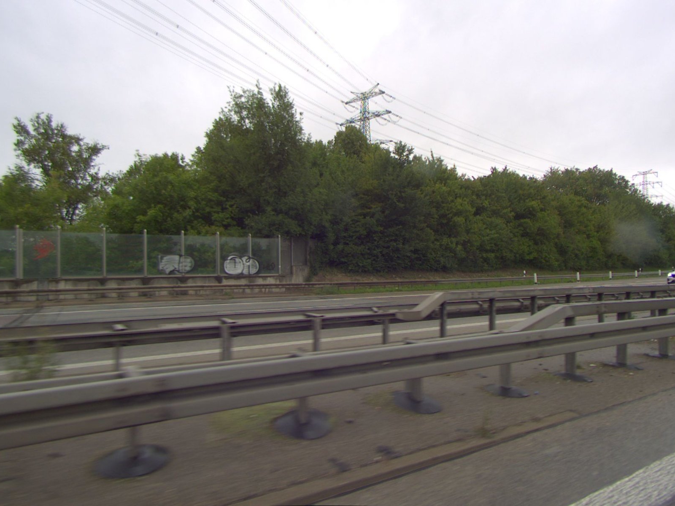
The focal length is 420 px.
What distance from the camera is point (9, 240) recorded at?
19.3 metres

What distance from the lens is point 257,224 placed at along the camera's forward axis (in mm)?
27753

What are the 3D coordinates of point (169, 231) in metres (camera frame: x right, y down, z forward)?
(-10.79, -1.33, 26.27)

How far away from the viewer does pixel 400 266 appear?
36879mm

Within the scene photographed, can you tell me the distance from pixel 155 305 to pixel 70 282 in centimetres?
768

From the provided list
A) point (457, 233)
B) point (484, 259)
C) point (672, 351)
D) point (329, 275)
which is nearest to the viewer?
point (672, 351)

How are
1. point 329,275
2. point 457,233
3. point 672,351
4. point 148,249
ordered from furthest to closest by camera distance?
1. point 457,233
2. point 329,275
3. point 148,249
4. point 672,351

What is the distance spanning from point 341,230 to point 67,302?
65.4 feet

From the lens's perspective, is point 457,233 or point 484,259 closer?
point 457,233

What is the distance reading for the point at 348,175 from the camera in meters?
34.7

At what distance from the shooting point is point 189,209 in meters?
25.8

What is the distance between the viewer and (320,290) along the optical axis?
85.5ft

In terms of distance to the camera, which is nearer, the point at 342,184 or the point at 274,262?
the point at 274,262

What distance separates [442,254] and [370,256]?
27.5 ft

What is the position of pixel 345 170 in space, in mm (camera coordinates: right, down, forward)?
(689, -6762, 35510)

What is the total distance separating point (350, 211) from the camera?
34.8 meters

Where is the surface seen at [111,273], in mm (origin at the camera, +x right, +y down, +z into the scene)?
(-12012, 1030, 21638)

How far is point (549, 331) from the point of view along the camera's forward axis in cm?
496

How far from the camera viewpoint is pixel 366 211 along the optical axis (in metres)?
37.1

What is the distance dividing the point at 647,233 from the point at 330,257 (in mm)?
66043

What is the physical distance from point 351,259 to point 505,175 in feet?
90.5

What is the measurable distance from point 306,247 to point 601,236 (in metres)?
54.2

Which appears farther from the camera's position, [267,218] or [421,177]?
[421,177]
